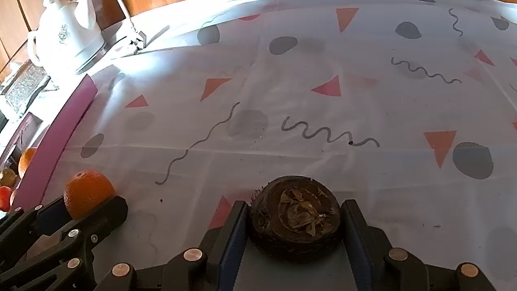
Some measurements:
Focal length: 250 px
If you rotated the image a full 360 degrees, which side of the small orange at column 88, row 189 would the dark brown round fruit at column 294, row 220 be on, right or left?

Right.

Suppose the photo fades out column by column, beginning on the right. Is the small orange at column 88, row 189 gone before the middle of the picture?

No.

